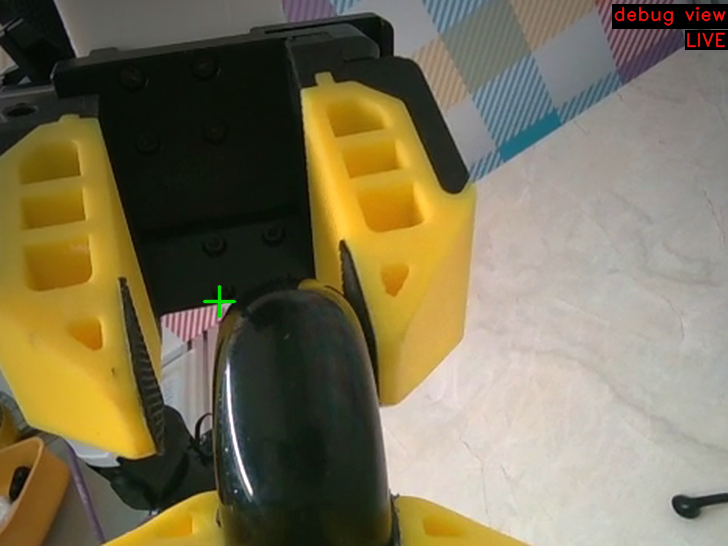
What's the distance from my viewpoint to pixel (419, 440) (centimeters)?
55.3 cm.
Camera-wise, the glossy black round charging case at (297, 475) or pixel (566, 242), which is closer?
The glossy black round charging case at (297, 475).
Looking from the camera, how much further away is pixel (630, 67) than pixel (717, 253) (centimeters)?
29.7 cm.
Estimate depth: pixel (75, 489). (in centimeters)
76.8 cm.
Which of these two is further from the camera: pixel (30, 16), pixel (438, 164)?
Pixel (30, 16).
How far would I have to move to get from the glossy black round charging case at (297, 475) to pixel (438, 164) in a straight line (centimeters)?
6.9 cm.
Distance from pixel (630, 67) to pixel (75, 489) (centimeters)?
91.0 cm.
